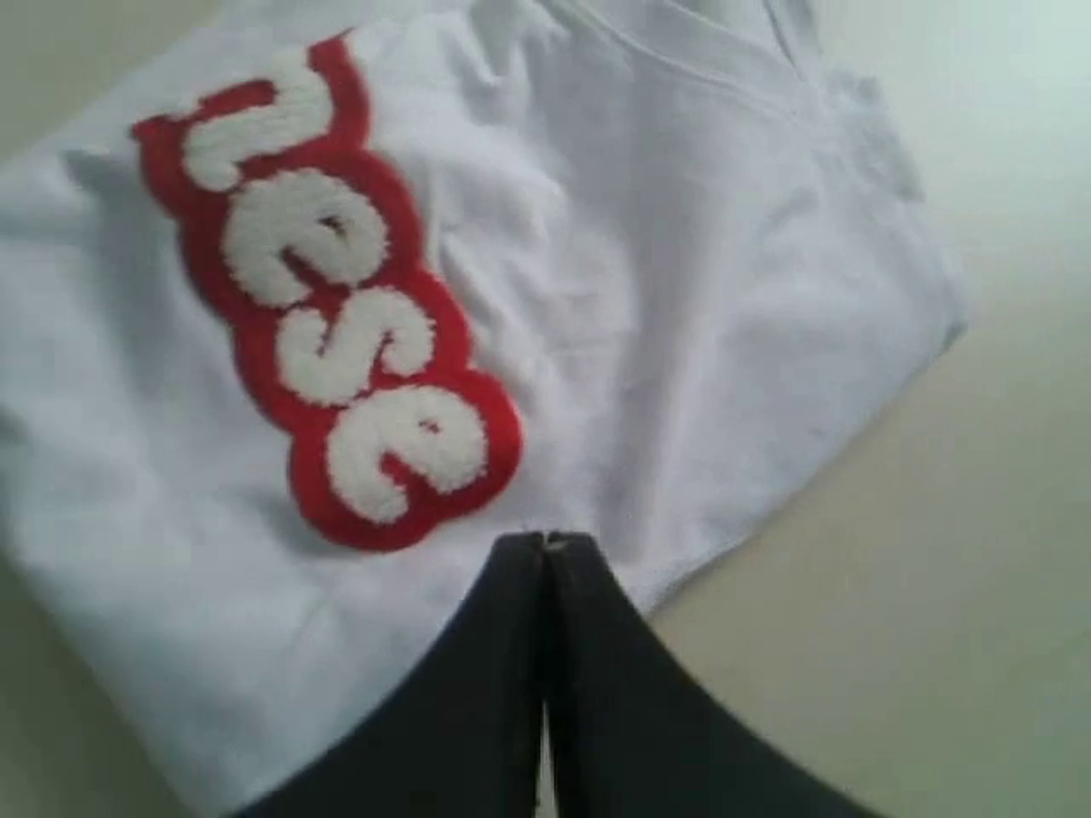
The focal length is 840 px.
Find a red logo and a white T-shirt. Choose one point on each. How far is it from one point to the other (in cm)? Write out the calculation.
Red logo: at (297, 222), depth ≈ 24.2 cm
White T-shirt: at (440, 282), depth ≈ 25.6 cm
Offset in the image plane ≈ 4.2 cm
Depth offset = 25.6 - 24.2 = 1.4 cm
Straight-line distance = √(offset in the image plane² + depth offset²) = √(4.2² + 1.4²) = 4.4 cm
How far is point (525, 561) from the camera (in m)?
0.10
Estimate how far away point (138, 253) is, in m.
0.24
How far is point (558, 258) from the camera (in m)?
0.27
